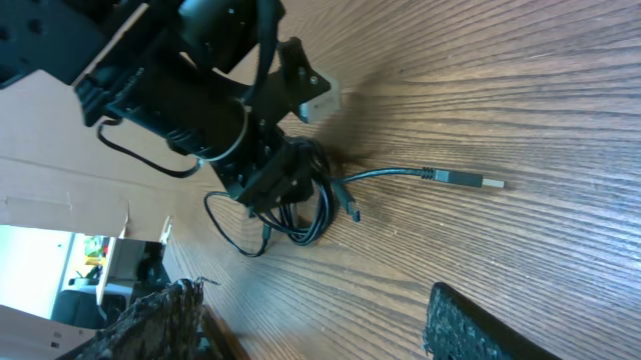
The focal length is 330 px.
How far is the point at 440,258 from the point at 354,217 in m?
0.095

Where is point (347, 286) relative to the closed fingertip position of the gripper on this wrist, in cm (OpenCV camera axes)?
(2.7, 6.5, 20.5)

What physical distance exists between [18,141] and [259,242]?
2.215 feet

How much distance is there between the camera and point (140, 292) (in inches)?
136.12

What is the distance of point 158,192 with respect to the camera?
2.954 ft

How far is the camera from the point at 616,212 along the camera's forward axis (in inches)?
6.25

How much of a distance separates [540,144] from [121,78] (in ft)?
0.815

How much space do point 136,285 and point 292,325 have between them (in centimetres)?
374.4

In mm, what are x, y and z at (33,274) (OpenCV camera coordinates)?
(-2787, 944, 3155)

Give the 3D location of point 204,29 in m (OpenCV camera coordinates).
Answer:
(-0.066, -0.087, 0.189)

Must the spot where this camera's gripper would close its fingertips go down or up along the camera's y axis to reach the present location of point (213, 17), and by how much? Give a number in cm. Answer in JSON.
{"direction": "up", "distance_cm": 12.8}

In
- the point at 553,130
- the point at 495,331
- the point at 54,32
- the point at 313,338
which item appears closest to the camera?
the point at 495,331

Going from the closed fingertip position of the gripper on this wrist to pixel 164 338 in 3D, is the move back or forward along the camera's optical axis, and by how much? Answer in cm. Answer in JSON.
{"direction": "back", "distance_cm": 2.3}

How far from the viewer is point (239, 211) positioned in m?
0.540

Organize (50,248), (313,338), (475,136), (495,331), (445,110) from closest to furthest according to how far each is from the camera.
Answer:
(495,331) < (475,136) < (445,110) < (313,338) < (50,248)

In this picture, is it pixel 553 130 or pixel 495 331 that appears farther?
pixel 553 130

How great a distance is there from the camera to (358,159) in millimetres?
323

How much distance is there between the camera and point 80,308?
3211 mm

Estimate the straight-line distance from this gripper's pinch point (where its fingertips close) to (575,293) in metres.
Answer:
0.151

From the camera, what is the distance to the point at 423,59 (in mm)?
280

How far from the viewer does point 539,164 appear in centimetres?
19.0

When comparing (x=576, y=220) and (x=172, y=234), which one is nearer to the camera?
(x=576, y=220)

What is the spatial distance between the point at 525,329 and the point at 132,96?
0.855 feet

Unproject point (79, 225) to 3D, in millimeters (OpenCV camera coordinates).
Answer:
(-597, 118, 806)

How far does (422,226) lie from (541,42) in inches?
5.68

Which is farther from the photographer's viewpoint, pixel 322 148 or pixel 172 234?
pixel 172 234

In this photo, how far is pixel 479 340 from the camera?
0.218ft
